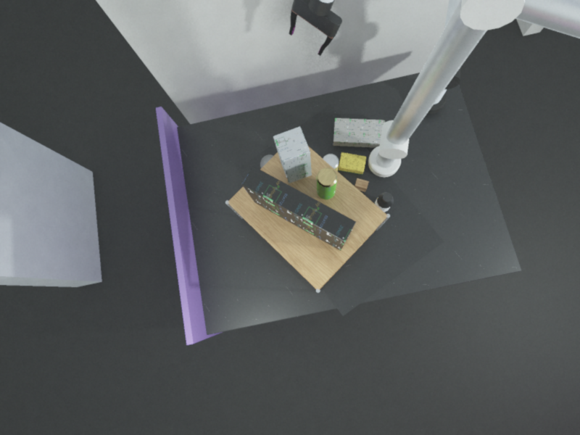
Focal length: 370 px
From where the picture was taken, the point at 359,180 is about 1.2 m away.
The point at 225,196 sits 1.3 m from the camera.
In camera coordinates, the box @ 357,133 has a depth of 1.3 m.
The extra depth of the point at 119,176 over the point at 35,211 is 0.5 m.
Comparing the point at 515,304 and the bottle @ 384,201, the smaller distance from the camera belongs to the bottle @ 384,201.
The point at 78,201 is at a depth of 1.9 m.
